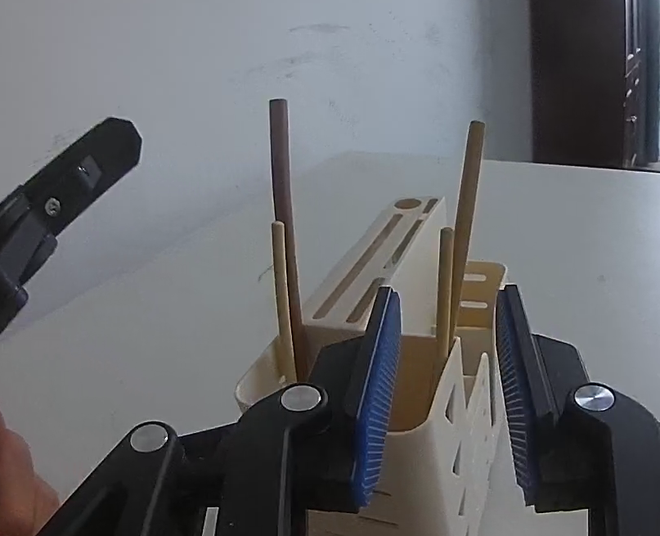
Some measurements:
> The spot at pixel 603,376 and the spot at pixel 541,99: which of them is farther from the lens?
Probably the spot at pixel 541,99.
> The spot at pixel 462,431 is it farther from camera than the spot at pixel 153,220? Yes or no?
No.
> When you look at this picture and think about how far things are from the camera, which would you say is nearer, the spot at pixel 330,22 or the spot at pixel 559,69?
That would be the spot at pixel 330,22.
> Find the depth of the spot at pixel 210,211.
About 878 millimeters from the camera.
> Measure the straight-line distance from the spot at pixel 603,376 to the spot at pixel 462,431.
About 219 millimeters apart.
